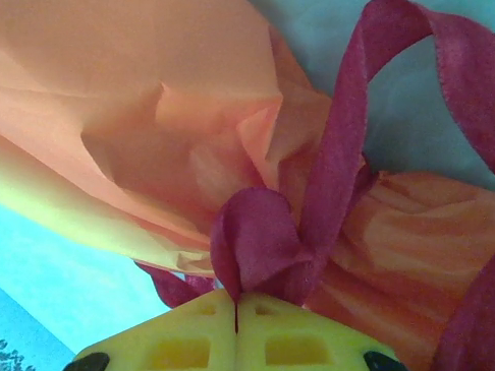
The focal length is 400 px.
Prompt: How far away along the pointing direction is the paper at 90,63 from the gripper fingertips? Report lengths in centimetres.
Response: Close to 0.7 cm.

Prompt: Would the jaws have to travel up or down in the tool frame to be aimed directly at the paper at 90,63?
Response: You'd move up.

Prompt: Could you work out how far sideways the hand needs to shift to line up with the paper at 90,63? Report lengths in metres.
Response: It comes to 0.027 m left.

